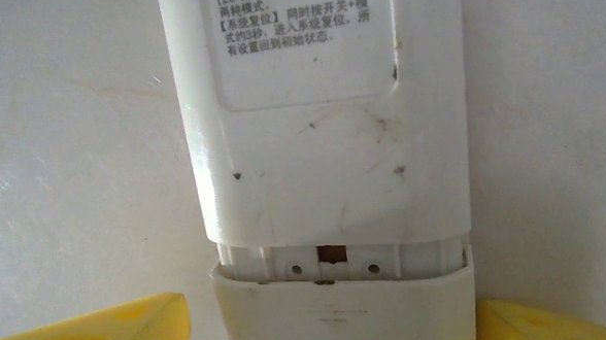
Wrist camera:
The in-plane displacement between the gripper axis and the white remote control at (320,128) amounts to 0.3 cm to the left and 4.7 cm up.
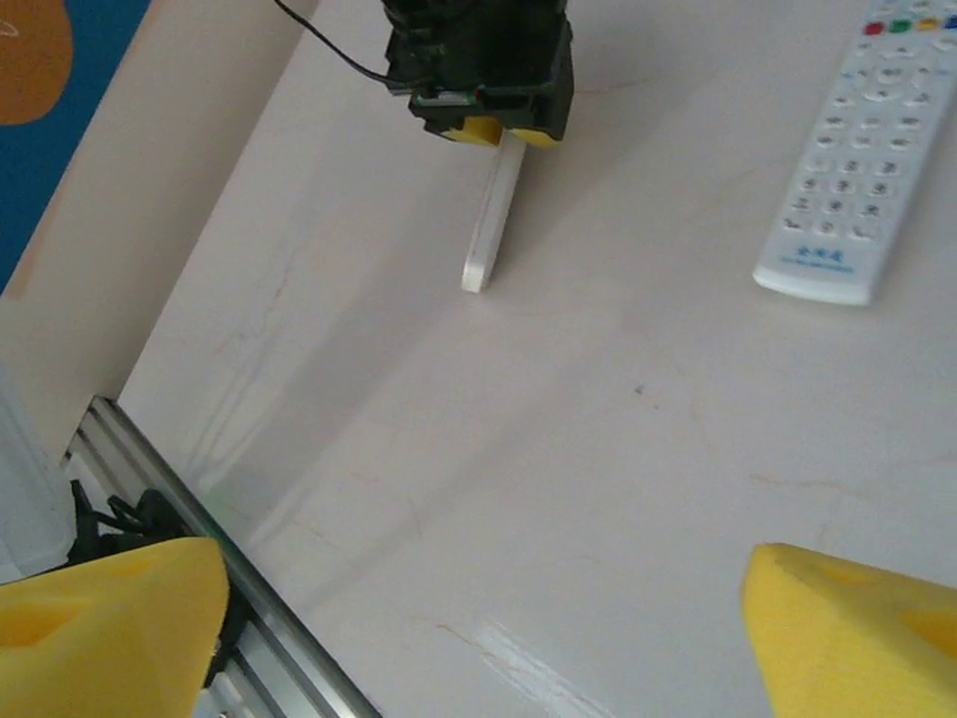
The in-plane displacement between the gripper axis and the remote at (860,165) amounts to 16.8 cm to the right and 3.3 cm up.
